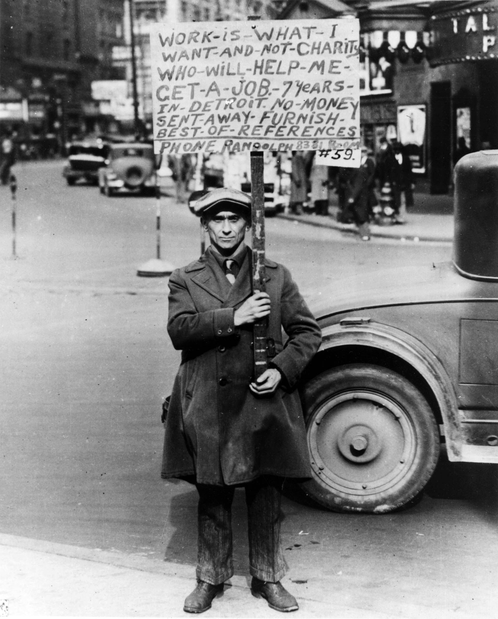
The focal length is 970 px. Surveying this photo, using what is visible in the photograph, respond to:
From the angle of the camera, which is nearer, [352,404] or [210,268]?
[210,268]

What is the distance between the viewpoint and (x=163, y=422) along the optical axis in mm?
5094

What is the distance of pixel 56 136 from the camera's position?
64750mm

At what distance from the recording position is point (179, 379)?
14.0 ft

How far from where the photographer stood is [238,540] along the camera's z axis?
512 cm

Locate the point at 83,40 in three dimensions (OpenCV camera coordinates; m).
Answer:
(-8.39, -13.70, 49.50)

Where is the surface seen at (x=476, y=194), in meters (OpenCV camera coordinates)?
(1.21, -0.61, 5.20)

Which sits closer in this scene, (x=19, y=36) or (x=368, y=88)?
(x=368, y=88)

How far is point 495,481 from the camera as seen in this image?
599 cm

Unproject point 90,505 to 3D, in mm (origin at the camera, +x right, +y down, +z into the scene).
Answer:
(-926, 1151, 5703)

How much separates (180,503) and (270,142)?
2367 mm

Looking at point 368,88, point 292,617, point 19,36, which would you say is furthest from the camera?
point 19,36

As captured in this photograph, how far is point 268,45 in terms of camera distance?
438 cm

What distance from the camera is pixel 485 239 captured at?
17.1 feet

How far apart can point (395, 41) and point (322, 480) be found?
20.1 meters

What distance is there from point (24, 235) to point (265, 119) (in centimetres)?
1800

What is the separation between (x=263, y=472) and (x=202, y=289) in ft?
2.73

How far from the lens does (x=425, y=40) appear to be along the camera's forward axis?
78.8 ft

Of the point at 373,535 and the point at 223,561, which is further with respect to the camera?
the point at 373,535

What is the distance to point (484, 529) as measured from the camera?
521 centimetres

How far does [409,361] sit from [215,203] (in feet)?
4.81

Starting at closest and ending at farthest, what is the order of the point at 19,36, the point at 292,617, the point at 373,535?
1. the point at 292,617
2. the point at 373,535
3. the point at 19,36

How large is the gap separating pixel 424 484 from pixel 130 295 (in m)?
8.61
